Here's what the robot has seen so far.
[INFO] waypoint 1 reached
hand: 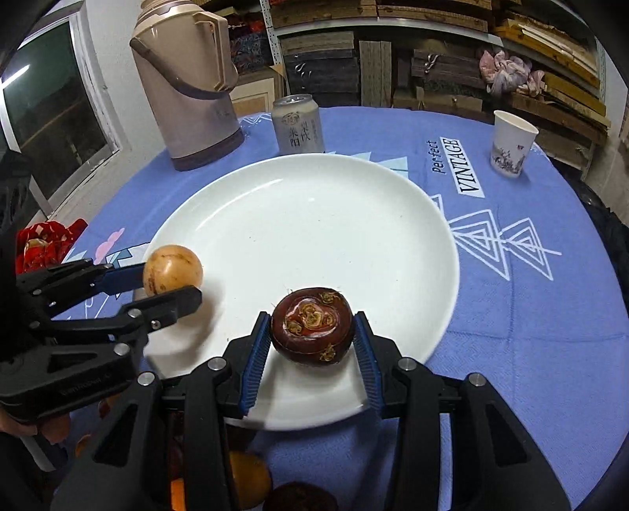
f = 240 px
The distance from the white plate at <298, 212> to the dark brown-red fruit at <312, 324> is 14.8 cm.
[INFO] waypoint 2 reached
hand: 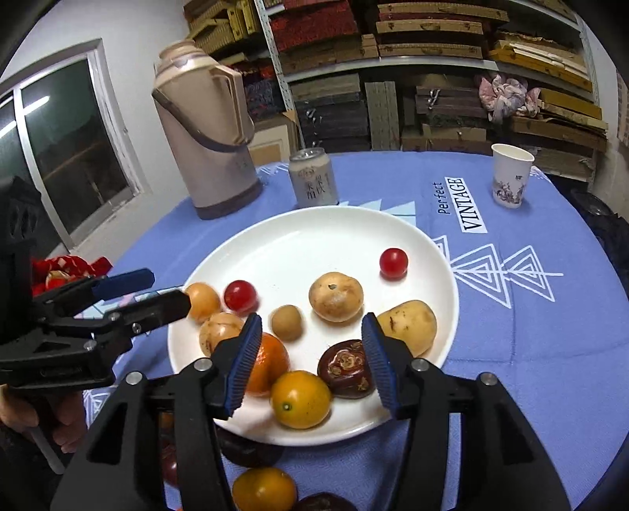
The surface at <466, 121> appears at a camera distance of 86.8 cm.
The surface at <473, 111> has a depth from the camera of 81.3 cm.
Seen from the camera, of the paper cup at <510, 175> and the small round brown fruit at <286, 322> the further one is the paper cup.
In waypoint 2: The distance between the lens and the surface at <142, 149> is 104.3 cm.
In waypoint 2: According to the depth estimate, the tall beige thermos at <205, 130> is 34.9 cm from the camera.
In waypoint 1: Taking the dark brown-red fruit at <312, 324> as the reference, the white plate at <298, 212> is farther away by 12.7 cm.
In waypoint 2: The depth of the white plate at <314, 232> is 29.0 cm.
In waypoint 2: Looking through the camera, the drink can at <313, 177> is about 32.3 cm away.
